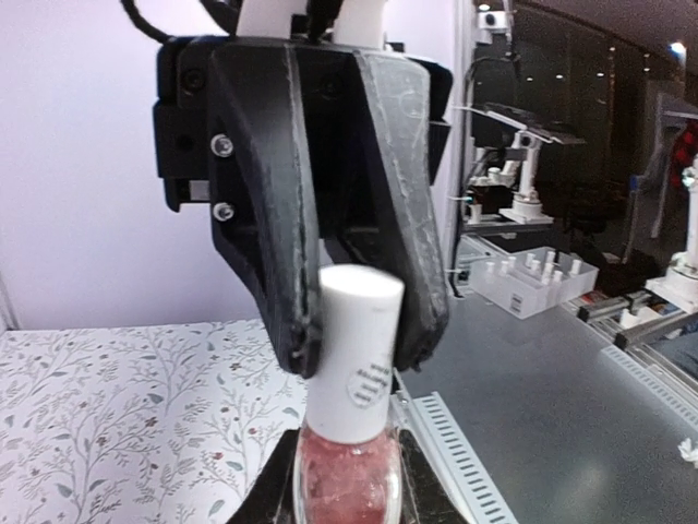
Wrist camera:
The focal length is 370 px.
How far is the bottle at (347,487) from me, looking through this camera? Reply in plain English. The bottle at (347,487) lies at roughly 6.3 centimeters from the camera.
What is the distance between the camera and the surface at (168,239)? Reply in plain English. The z-distance from the camera to the surface at (168,239) is 64.3 centimeters.
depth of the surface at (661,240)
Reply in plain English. From the lens, the surface at (661,240) is about 105.9 centimeters away.
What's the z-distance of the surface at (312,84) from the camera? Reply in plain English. The z-distance from the camera to the surface at (312,84) is 9.6 centimeters.
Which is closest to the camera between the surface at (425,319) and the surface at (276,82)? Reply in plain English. In this photo, of the surface at (425,319) and the surface at (276,82), the one closer to the camera is the surface at (425,319).
